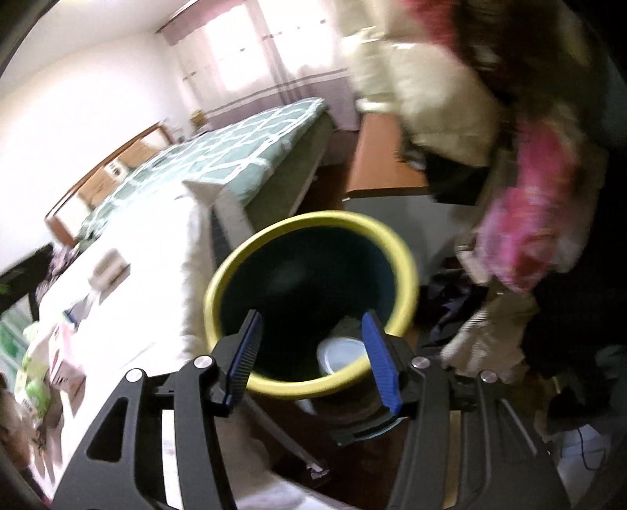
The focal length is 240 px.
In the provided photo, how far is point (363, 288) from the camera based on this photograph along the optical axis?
354 mm

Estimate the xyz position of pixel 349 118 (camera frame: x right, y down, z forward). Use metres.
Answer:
(0.460, -1.625, 2.476)

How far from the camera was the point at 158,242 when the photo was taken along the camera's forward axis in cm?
32.0

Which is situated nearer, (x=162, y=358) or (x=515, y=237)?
(x=515, y=237)

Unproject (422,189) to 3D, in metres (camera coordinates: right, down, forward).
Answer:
(0.270, -0.162, 0.523)

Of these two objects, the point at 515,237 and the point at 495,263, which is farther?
the point at 495,263

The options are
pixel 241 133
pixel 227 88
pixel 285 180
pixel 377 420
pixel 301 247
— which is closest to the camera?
pixel 301 247

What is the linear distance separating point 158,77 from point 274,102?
1.86m

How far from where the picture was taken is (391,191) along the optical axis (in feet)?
1.82

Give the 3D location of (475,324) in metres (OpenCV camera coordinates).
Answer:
(0.258, 0.105, 0.300)

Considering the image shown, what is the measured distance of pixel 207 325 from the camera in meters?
0.24

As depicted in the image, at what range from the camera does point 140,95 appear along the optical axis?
203.0 cm

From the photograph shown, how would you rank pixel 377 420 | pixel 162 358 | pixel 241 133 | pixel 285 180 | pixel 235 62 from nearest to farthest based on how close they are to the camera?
pixel 162 358 → pixel 377 420 → pixel 285 180 → pixel 241 133 → pixel 235 62

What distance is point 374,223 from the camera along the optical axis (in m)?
0.28

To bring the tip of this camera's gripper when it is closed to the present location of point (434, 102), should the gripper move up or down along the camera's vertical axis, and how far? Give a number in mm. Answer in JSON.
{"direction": "up", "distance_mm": 170}

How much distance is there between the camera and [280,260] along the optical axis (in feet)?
1.14

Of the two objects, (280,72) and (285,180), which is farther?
(280,72)

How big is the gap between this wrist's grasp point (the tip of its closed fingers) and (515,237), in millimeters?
175

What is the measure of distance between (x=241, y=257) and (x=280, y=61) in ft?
9.86

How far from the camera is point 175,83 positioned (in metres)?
2.49

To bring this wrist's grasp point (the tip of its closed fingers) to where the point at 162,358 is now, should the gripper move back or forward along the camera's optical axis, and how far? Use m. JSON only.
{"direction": "forward", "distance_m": 0.042}

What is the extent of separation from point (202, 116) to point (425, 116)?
148.85 inches

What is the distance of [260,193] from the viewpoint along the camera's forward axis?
3.269 feet

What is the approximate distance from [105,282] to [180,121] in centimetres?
358.7

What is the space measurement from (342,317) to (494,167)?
0.35 meters

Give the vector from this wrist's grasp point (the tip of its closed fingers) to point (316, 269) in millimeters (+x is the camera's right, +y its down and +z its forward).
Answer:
(8, -17, 233)

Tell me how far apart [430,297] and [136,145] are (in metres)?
3.16
